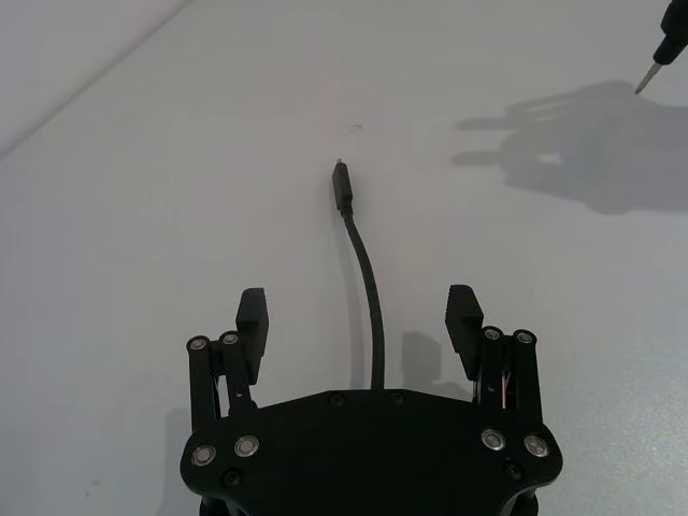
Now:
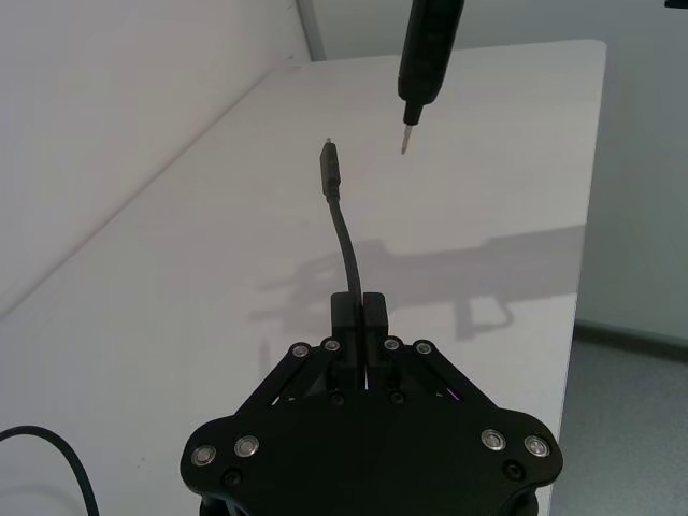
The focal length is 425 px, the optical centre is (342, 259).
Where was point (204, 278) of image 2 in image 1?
[210, 183]
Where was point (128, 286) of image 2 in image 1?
[103, 184]
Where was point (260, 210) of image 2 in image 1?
[291, 92]
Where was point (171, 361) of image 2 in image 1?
[156, 304]
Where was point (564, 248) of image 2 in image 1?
out of view
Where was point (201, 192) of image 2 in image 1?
[211, 62]
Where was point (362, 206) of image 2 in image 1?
[441, 100]
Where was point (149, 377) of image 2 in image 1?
[124, 326]
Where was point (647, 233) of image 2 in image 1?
out of view
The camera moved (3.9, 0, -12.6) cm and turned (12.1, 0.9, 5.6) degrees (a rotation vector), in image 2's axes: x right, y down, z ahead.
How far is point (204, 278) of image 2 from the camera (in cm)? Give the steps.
Match in image 1: (210, 183)
Lens distortion: small
Corrected for the turn = (210, 183) rotated by (-12.1, -0.9, -5.6) degrees = (202, 287)
Parallax in y = 287 - 278 = 9 px, too small to triangulate
Depth ~ 43.1 cm
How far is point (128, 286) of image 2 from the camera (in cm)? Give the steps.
Match in image 1: (103, 184)
Lens distortion: small
Corrected for the turn = (103, 184) rotated by (-12.1, -0.9, -5.6) degrees = (95, 298)
Parallax in x = 95 - 128 = -33 px
Pixels from centre = 95 - 342 = -247 px
Depth = (focal length * move right - pixels from centre * move ahead) / parallax = (425 * 3.9 - (-247) * (-12.6)) / (-33) = (1657.5 - 3112.2) / (-33) = -1454.7 / (-33) = 44.1 cm
